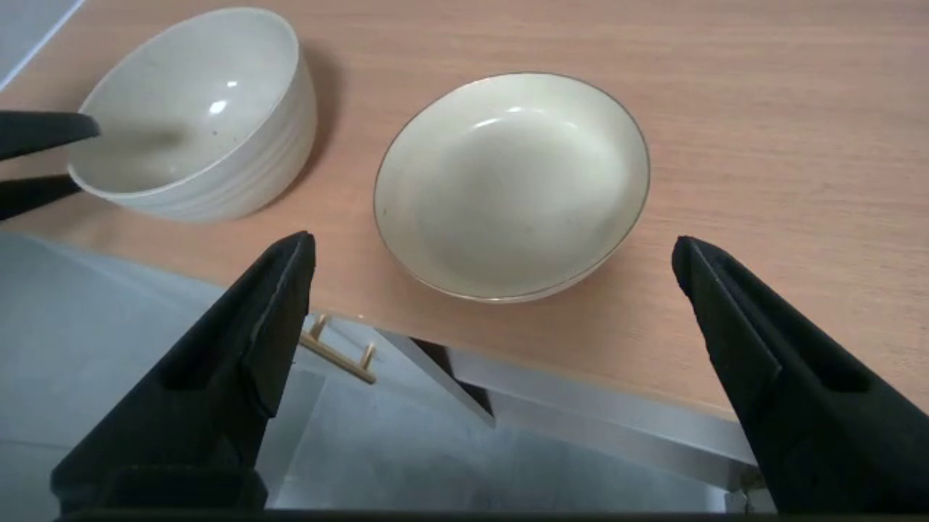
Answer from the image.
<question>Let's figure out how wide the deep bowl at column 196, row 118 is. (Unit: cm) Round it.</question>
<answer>The deep bowl at column 196, row 118: about 15 cm.</answer>
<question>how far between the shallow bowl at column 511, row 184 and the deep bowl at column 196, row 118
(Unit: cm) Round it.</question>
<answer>About 24 cm apart.</answer>
